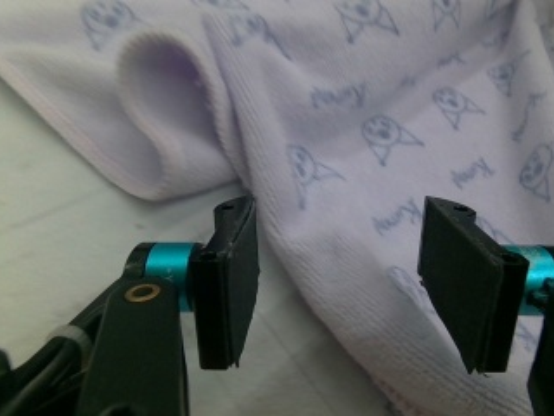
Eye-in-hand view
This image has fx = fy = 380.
Seen from the camera, the cloth at [421, 130] lies at a depth of 6.8 inches.
In this image, the depth of the spot at pixel [104, 54] is roughly 6.1 inches.
Between the cloth at [421, 130] and the spot at pixel [130, 364], the distance is 6.3 inches.
The camera sees the spot at pixel [483, 110] at a depth of 7.6 inches.
Of the two, the spot at pixel [224, 288] and the spot at pixel [21, 227], the farther is the spot at pixel [21, 227].
